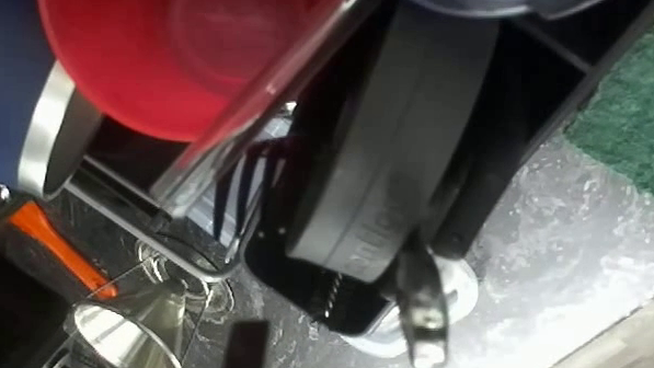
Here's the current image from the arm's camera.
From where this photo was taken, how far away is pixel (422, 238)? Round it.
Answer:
18 cm, roughly.
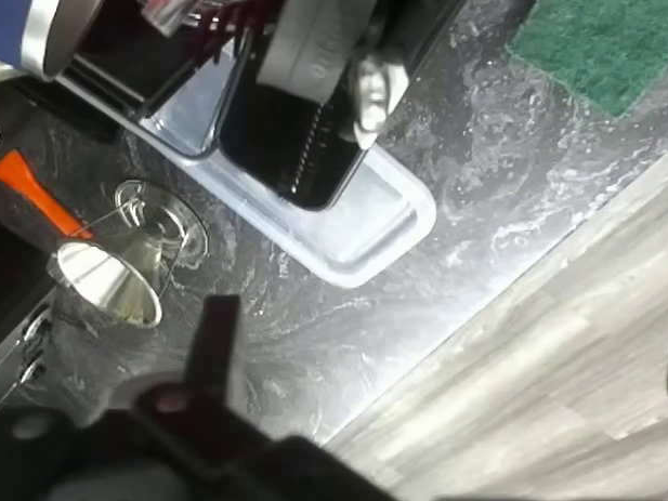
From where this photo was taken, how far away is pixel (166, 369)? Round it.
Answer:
102 cm, roughly.
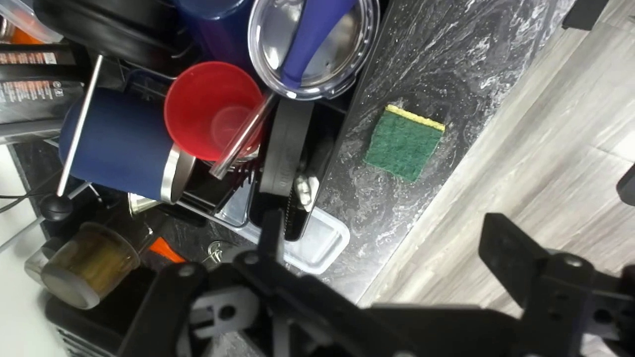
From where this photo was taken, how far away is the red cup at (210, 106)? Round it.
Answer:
34 cm, roughly.
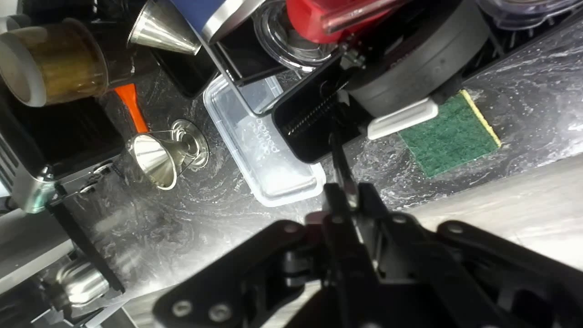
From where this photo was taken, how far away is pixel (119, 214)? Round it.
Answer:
103 cm, roughly.
